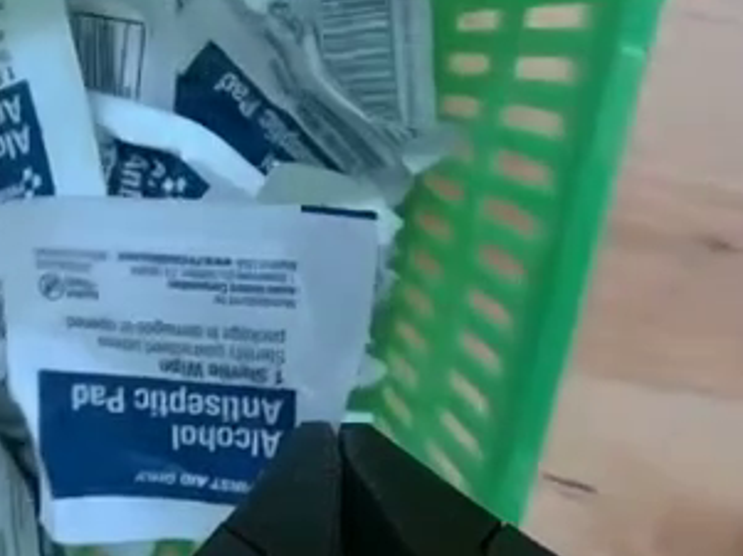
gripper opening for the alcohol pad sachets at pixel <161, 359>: 5.0 cm
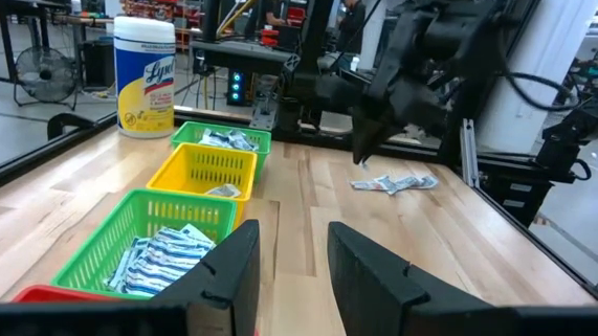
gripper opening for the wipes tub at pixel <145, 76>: 10.6 cm
